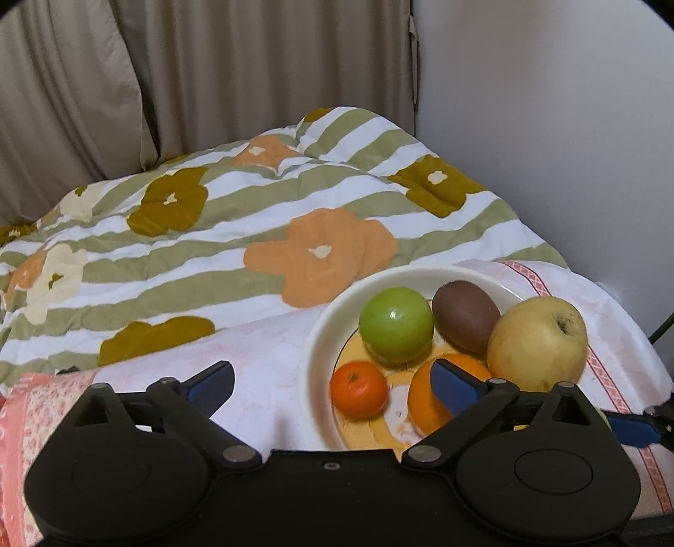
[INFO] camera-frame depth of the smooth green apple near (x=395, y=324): 20.4 centimetres.
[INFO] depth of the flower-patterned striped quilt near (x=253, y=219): 66.2 centimetres.
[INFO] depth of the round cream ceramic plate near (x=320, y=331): 22.1 centimetres.
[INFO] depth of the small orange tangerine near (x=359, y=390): 18.9 centimetres.
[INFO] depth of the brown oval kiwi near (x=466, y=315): 21.6 centimetres.
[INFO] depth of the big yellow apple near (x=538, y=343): 15.0 centimetres.
